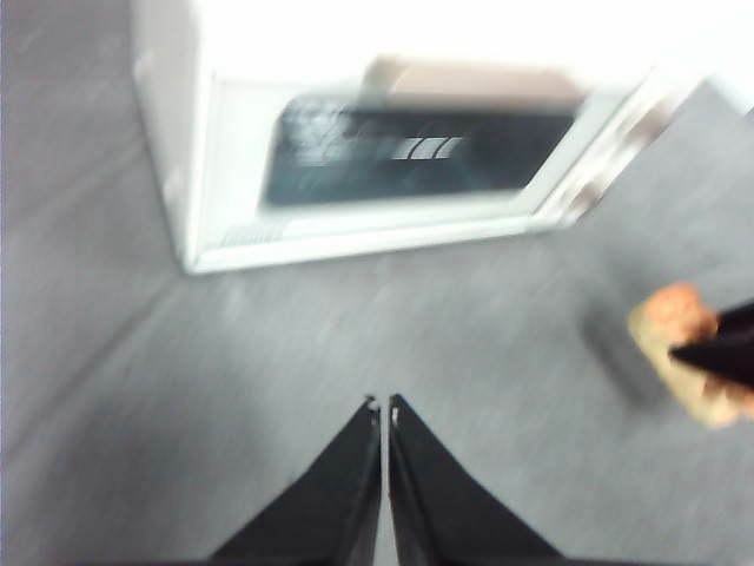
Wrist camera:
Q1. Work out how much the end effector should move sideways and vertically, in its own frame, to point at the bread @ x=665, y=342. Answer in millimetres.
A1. 200 right / 103 down

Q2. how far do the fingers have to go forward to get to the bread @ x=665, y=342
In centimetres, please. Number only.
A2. 23.2

